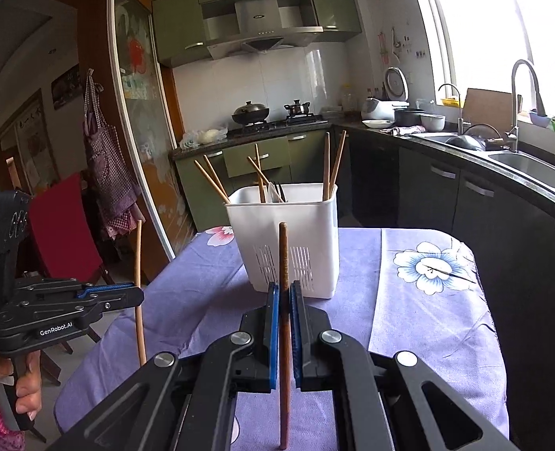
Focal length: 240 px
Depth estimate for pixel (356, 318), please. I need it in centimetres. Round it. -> Somewhere near 30 centimetres.
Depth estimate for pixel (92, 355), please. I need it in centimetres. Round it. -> Looks like 28 centimetres.
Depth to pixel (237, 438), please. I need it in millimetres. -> Looks like 178 millimetres.
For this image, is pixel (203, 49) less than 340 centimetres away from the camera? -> yes
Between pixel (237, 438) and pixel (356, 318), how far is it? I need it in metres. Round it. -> Estimated: 0.21 metres.
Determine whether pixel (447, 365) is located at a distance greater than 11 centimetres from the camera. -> yes
